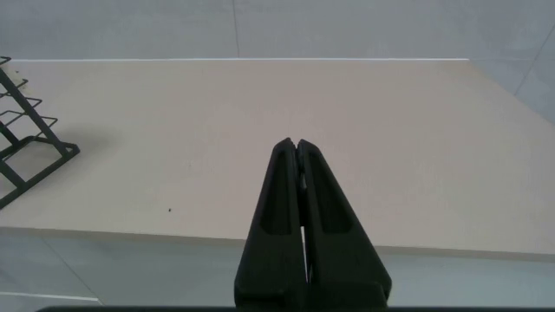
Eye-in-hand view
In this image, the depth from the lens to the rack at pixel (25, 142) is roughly 452mm.
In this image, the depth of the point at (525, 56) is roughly 743mm.
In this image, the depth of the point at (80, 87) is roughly 586mm.
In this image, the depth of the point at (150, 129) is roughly 462mm.
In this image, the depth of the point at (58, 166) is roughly 410mm.
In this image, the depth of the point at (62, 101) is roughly 539mm.
